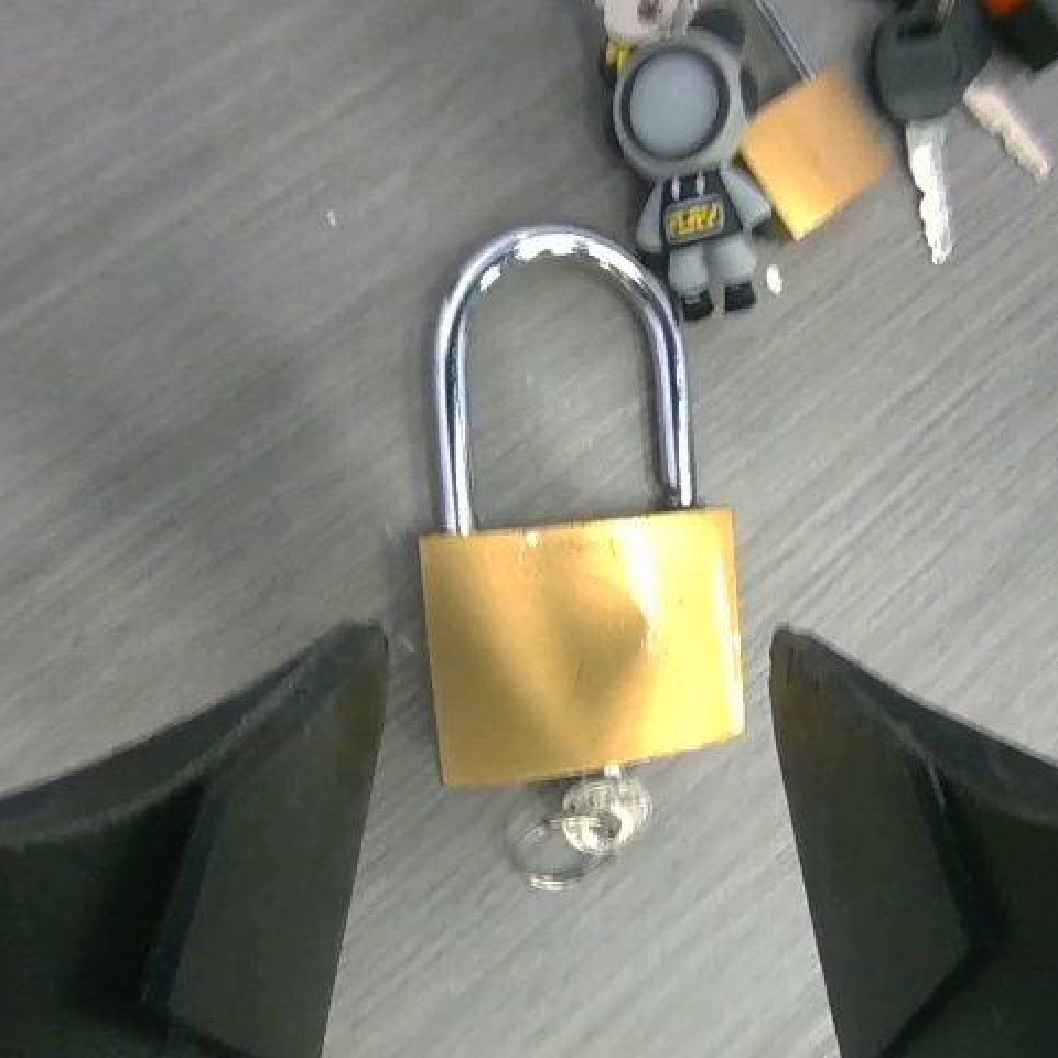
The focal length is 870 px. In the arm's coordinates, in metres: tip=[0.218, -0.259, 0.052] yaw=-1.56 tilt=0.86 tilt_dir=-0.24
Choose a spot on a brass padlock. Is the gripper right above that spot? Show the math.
Brass padlock: pixel (580, 638)
Spot straight below the gripper: (551, 622)
Gap right in the picture ≈ 0.006 m
Gap up in the picture ≈ -0.003 m
Picture right, in the arm's axes = (cos(yaw), sin(yaw)) = (cos(-1.56), sin(-1.56)) = (0.011, -1.000)
Picture up, in the arm's axes = (-sin(yaw), cos(yaw)) = (1.000, 0.011)
Move = gap right · picture right + gap up · picture up = 0.006 · (0.011, -1.000) + (-0.003) · (1.000, 0.011) = (-0.003, -0.006) m
Goal = tip + move = (0.218, -0.259) + (-0.003, -0.006) = (0.215, -0.265) m
Length of the move = √((-0.003)² + (-0.006)²) = 0.007 m
Lined up (within 0.02 m)? 0.007 < 0.02, so yes
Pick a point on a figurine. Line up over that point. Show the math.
Figurine: pixel (682, 100)
Spot straight below the gripper: (551, 622)
Gap right in the picture ≈ 0.024 m
Gap up in the picture ≈ 0.101 m
Picture right, in the arm's axes = (cos(yaw), sin(yaw)) = (cos(-1.56), sin(-1.56)) = (0.011, -1.000)
Picture up, in the arm's axes = (-sin(yaw), cos(yaw)) = (1.000, 0.011)
Move = gap right · picture right + gap up · picture up = 0.024 · (0.011, -1.000) + 0.101 · (1.000, 0.011) = (0.101, -0.023) m
Goal = tip + move = (0.218, -0.259) + (0.101, -0.023) = (0.319, -0.282) m
Length of the move = √(0.101² + (-0.023)²) = 0.104 m
Already lined up (within 0.02 m)? 0.104 ≥ 0.02, so no
